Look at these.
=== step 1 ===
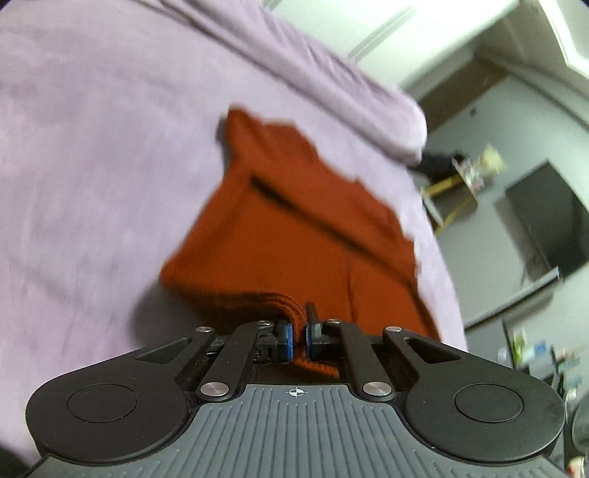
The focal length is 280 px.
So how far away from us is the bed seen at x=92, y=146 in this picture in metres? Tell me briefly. Its depth is about 0.21 metres.
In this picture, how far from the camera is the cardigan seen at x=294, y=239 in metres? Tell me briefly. It's roughly 0.34 metres from the lens.
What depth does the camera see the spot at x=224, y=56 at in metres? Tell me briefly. I'd say 0.55 metres.
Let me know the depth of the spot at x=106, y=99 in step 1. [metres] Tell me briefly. I'd estimate 0.25 metres.
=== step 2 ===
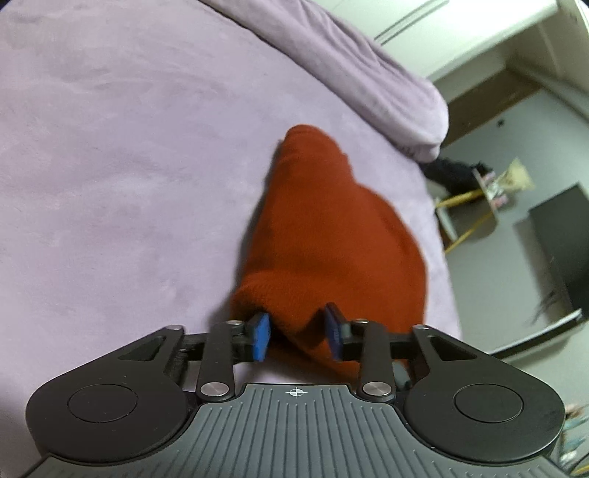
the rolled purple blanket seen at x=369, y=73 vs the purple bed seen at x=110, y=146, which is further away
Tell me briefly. The farther one is the rolled purple blanket.
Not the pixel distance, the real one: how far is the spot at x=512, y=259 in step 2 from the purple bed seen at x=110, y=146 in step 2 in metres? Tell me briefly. Close to 2.17 metres.
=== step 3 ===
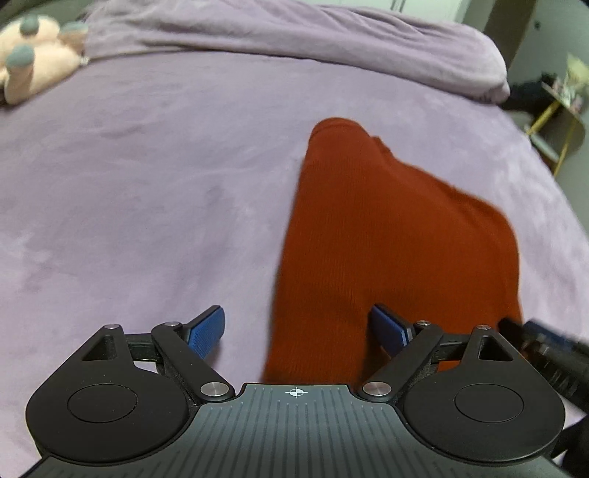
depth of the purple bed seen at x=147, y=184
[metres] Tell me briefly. Approximately 0.25 metres.
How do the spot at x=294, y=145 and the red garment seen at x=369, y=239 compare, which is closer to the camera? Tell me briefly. The red garment seen at x=369, y=239 is the nearer one.
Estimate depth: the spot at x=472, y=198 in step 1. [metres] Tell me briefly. It's 2.09 metres away.
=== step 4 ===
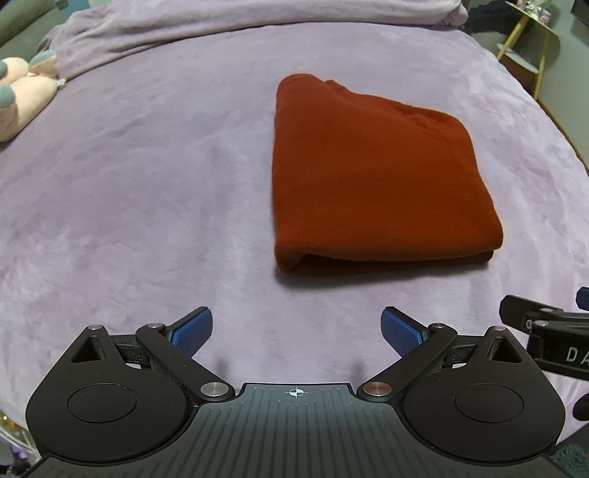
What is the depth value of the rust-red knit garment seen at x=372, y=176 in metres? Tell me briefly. Somewhere near 0.22 metres.
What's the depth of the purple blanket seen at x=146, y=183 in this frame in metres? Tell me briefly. Roughly 0.29 metres from the viewpoint.
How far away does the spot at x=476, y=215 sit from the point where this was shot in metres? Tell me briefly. The spot at x=476, y=215 sits about 0.21 metres away.
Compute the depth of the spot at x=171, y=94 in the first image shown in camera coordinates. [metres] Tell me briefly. The camera is 0.35 metres from the spot at x=171, y=94 in the first image shown.
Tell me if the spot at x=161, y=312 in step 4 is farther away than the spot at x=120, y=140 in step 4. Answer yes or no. no
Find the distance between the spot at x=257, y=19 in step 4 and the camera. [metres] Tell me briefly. I'd estimate 0.51 metres.
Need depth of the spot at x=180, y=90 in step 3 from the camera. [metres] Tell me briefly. Its depth is about 0.39 metres.
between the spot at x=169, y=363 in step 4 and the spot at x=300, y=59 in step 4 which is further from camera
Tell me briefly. My answer is the spot at x=300, y=59 in step 4.
